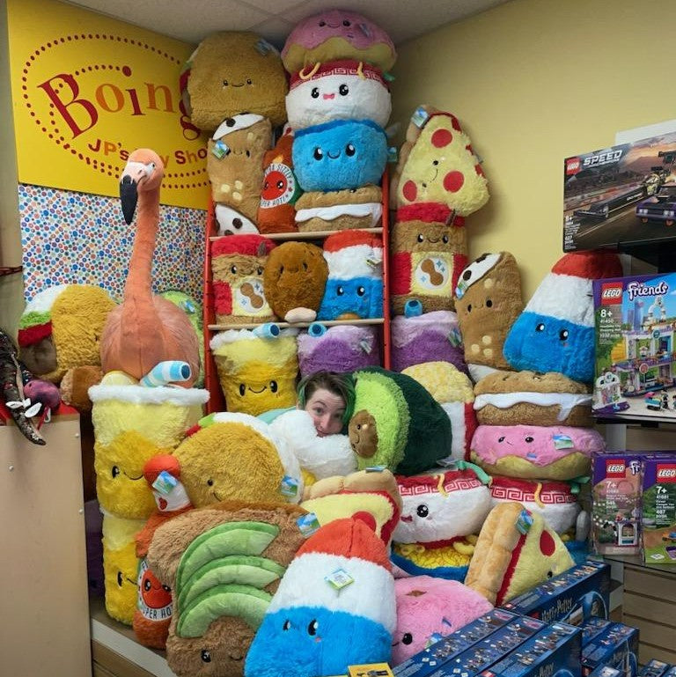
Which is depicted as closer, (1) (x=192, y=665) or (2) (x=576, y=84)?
(1) (x=192, y=665)

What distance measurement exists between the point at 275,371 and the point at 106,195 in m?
0.99

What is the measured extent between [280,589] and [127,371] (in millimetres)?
853

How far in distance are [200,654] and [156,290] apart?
1.62 meters

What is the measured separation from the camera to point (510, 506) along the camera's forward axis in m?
1.78

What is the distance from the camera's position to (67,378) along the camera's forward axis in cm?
216

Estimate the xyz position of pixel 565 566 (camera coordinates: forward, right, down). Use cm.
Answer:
(179, 64, 64)

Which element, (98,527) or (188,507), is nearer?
(188,507)

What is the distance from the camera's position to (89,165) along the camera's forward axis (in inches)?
99.1

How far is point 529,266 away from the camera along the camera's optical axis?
2.54 m

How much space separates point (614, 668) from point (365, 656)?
0.55m

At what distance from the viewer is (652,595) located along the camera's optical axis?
6.72 feet

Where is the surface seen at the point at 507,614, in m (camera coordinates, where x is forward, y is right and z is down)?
(1.45, 0.39, 0.63)

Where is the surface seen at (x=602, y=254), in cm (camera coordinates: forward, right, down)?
(210, 88, -28)

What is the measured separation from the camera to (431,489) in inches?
77.3

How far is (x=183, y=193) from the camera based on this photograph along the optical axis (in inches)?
112

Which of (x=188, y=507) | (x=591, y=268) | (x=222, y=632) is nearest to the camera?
(x=222, y=632)

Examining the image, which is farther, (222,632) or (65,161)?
(65,161)

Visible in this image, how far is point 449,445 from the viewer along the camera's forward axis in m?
2.16

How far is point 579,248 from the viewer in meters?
1.83

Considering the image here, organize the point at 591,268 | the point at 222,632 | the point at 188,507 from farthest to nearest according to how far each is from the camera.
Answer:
the point at 591,268 → the point at 188,507 → the point at 222,632

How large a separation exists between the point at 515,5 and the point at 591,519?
1991 millimetres

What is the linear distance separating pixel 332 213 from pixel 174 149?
82cm
